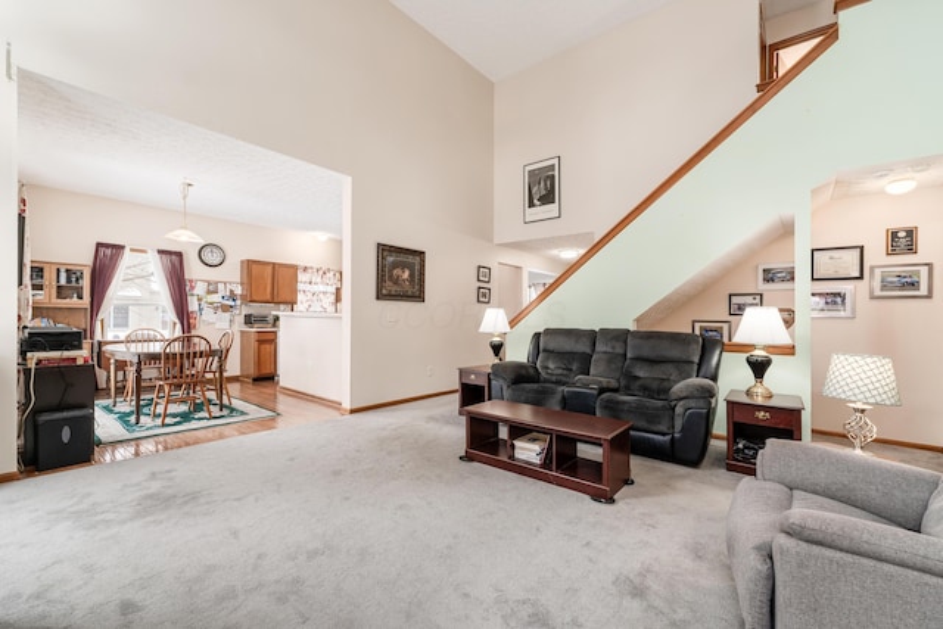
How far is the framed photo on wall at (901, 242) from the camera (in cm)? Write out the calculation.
Opposite edges: (885, 241), (917, 241)
Real size ≈ 28.1 cm
Size in the image = 917 − 885 = 32 px
Focal length ≈ 410 px
Distance = focal length × real size / size in the image = 410 × 28.1 / 32 = 360.0 cm
